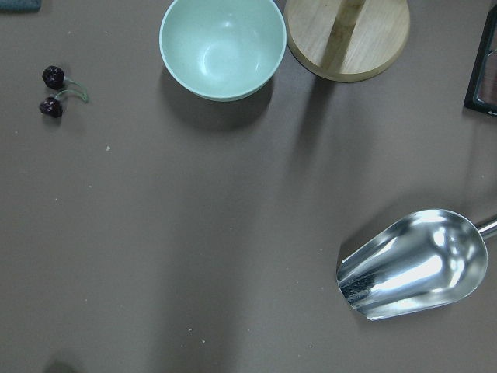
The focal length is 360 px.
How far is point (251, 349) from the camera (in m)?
0.395
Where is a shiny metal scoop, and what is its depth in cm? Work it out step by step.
Position in the image: (425, 263)
Endpoints: (408, 214), (430, 307)
Apparent size = √((430 - 408)² + (307 - 214)²) = 96 px
Real size ≈ 10.0 cm
Depth = focal length · real size / apparent size = 360 · 10.0 / 96 = 37.5 cm
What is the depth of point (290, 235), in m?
0.408
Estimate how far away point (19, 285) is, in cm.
40.9
